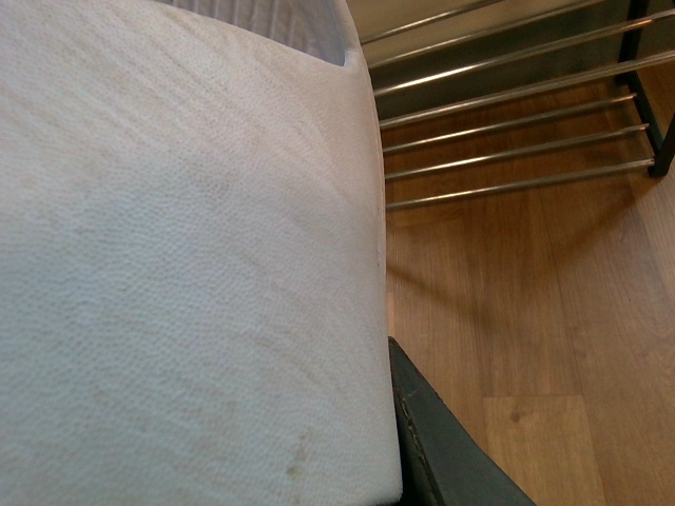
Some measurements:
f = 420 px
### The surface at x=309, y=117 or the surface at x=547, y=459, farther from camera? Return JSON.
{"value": "surface at x=547, y=459"}

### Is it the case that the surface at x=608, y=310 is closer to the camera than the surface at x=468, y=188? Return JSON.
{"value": true}

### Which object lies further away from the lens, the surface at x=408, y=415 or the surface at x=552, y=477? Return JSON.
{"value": "surface at x=552, y=477"}

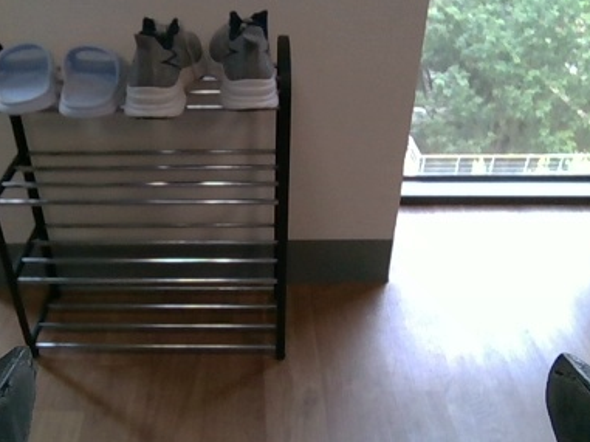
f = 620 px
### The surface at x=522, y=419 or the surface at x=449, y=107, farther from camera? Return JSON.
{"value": "surface at x=449, y=107"}

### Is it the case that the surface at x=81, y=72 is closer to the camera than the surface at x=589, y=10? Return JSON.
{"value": true}

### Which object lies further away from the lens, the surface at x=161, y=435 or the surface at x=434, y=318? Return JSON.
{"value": "surface at x=434, y=318"}

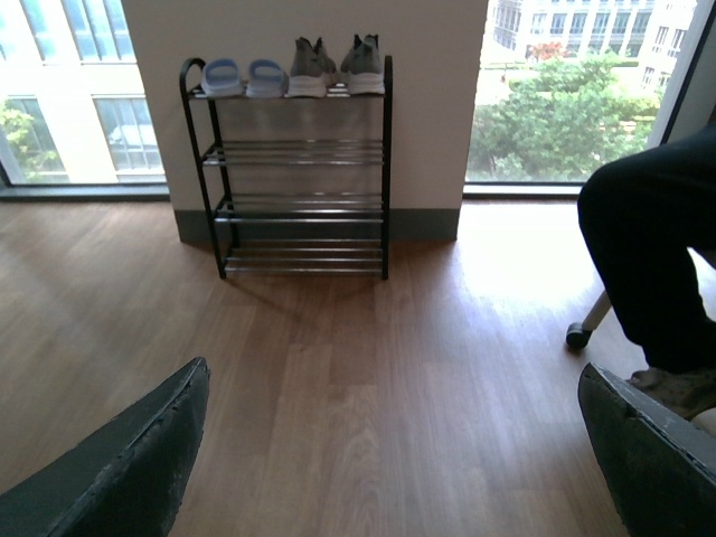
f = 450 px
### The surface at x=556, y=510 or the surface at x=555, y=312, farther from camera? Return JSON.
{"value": "surface at x=555, y=312"}

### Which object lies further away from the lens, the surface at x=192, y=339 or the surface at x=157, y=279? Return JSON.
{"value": "surface at x=157, y=279"}

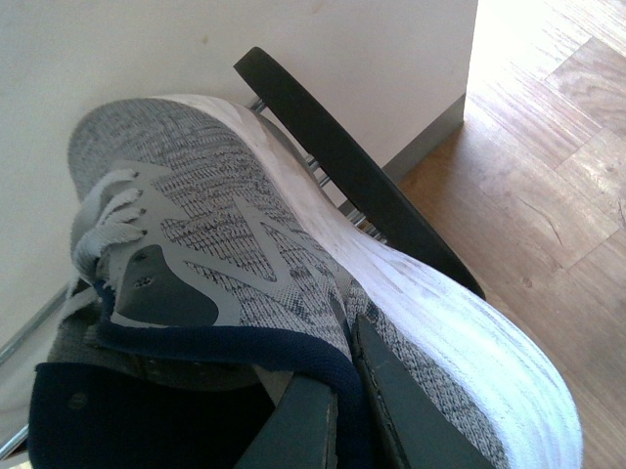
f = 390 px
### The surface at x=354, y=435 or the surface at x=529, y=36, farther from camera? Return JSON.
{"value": "surface at x=529, y=36"}

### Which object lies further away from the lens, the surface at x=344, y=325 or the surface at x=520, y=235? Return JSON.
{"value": "surface at x=520, y=235"}

